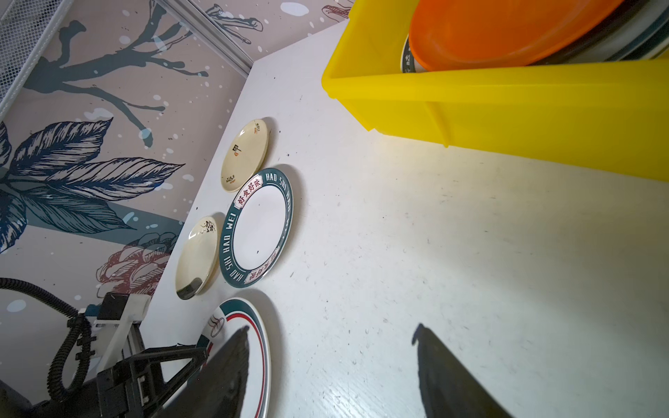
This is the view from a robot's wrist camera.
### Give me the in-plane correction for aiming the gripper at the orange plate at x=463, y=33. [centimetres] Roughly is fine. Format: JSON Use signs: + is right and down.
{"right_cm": 11, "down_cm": -12}

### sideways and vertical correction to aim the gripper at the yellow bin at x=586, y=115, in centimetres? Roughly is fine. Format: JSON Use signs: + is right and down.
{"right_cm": 13, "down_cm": -7}

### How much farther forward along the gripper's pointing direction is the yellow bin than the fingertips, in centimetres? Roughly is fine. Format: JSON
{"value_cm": 7}

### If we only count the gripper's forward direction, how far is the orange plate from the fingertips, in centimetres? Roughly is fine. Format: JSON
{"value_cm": 18}

